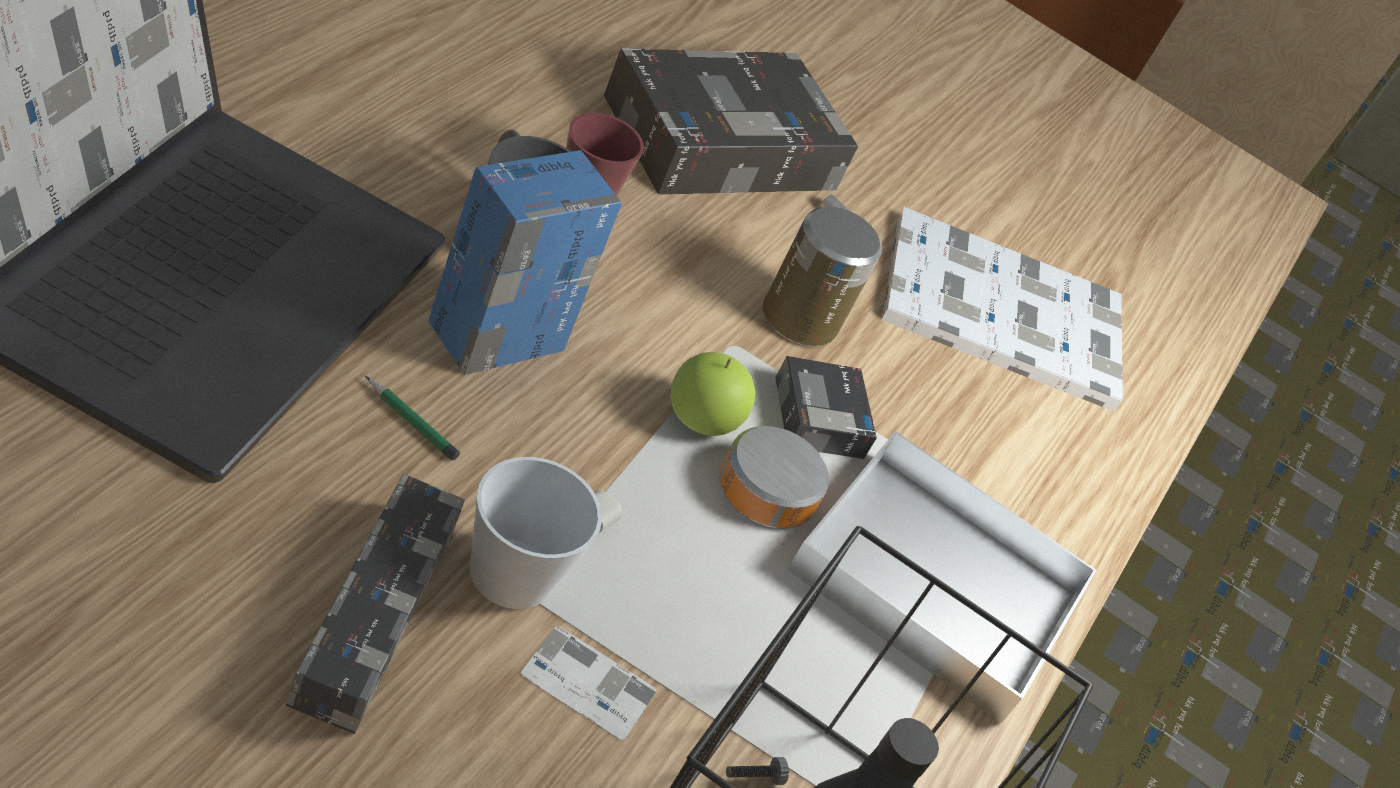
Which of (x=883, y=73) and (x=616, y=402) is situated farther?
(x=883, y=73)

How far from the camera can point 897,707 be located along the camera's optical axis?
1252mm

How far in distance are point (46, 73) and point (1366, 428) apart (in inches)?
101.34

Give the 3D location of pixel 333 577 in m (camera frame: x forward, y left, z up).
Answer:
(1.165, 0.256, -0.128)

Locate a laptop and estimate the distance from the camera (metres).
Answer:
(172, 235), 1.320 metres

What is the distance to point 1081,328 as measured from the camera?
1637 mm

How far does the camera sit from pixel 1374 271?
3.520 m

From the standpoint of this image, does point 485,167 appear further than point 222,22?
No

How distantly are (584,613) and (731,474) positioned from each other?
18.3cm

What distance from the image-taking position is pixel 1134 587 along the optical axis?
260.3cm

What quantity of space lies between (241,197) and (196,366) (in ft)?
0.651

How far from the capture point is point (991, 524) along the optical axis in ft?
4.606

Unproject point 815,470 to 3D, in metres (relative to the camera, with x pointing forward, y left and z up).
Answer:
(1.346, -0.093, -0.062)

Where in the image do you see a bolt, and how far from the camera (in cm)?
(771, 770), 116.0 cm

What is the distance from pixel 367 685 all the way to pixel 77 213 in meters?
0.482

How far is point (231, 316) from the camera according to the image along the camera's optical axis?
1.283m

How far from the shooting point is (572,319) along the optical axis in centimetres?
136.7

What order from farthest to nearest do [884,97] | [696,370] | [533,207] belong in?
1. [884,97]
2. [696,370]
3. [533,207]

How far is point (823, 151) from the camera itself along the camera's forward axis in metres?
1.632
